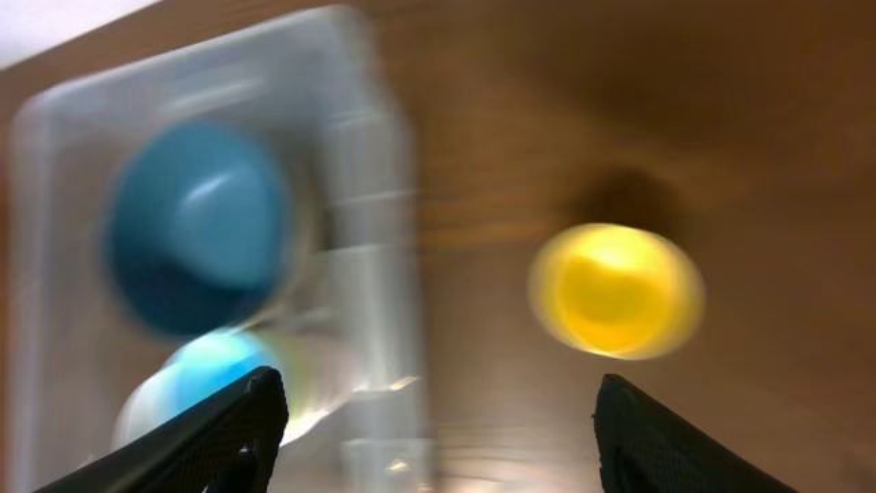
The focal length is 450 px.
- If this photo were placed immediately to the right of another photo, would the blue bowl at [199, 233] be closer to the join than to this photo's outer edge?
= yes
- If I push the yellow bowl at [616, 281] from its right side, will it move toward the centre or away from the centre of the photo?
= toward the centre
